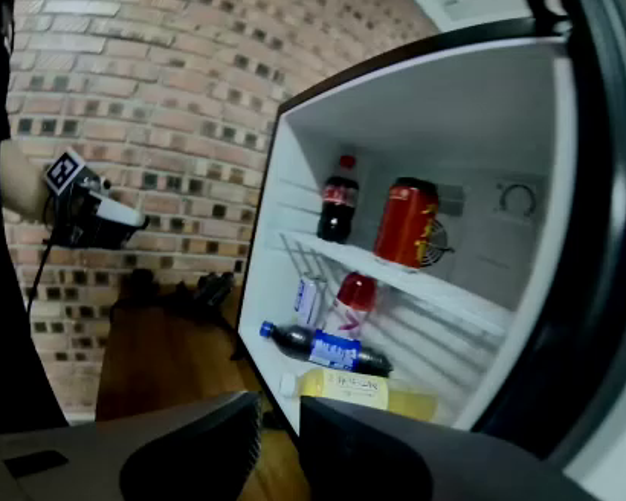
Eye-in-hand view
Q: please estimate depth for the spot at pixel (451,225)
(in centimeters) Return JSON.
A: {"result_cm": 31.6}
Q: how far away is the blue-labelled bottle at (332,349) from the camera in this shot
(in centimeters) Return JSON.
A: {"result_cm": 33.3}
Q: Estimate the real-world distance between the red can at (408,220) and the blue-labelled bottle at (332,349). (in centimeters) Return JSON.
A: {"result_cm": 21.5}
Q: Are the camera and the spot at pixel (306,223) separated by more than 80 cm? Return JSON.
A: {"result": false}
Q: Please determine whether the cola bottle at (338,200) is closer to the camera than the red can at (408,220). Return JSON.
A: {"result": false}
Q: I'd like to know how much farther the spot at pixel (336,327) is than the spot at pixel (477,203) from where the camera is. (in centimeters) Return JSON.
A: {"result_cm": 10.2}
